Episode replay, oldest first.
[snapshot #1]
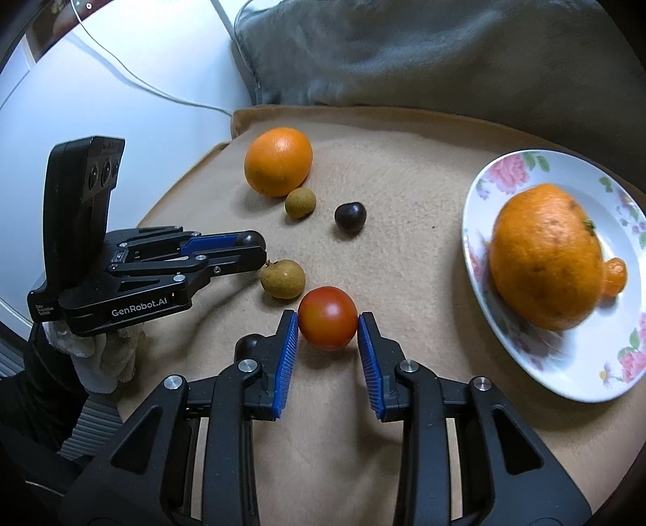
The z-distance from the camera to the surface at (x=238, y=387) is 2.6 in.
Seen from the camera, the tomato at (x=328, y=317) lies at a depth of 4.5 in.
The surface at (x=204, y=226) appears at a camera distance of 10.1 in.
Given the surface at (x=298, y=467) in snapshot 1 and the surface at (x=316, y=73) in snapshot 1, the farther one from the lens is the surface at (x=316, y=73) in snapshot 1.
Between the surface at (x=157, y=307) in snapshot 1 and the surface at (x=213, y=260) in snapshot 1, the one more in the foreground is the surface at (x=157, y=307) in snapshot 1.
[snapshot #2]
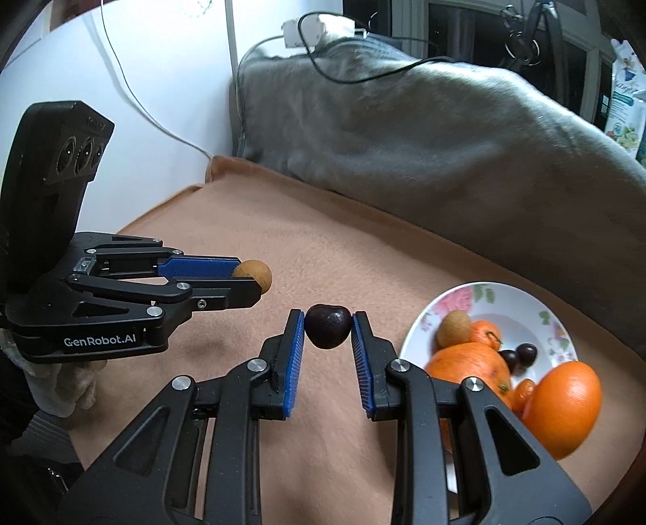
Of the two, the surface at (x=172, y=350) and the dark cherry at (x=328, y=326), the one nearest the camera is the dark cherry at (x=328, y=326).
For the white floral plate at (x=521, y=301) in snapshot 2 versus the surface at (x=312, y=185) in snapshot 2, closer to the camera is the white floral plate at (x=521, y=301) in snapshot 2.
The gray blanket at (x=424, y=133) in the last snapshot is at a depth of 7.7 in.
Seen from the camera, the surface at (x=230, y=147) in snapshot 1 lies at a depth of 14.3 in.
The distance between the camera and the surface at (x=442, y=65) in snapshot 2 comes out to 6.5 in.
